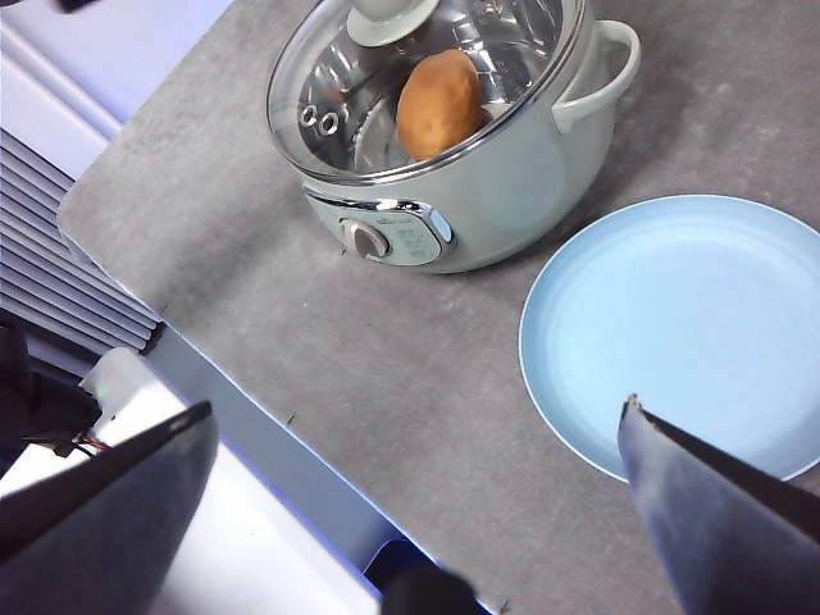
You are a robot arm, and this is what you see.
**Question:** The gripper must shift which way to line up with the plate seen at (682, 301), left or right?
**Answer:** right

**Question:** Give me the in-plane correction for aiming the gripper at the potato. A rough figure will do.
**Answer:** 15 mm right, 50 mm up

**Question:** How far is the fingertip position from the lid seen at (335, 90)? A rough figure will do.
**Answer:** approx. 411 mm

**Question:** Distance the end effector must still advance to come level with the plate? A rough figure will do.
**Answer:** approx. 242 mm

**Question:** Along the line the hand is pointing, how far ahead of the fingertips does the potato lie? A rough figure will do.
**Answer:** approx. 330 mm

